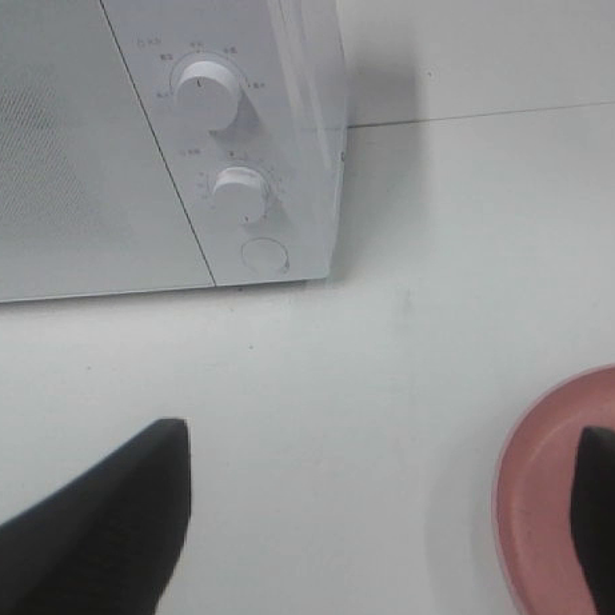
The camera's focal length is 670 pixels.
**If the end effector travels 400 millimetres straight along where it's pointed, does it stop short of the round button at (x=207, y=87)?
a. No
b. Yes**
a. No

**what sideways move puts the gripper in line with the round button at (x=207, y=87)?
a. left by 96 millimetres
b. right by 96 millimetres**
a. left by 96 millimetres

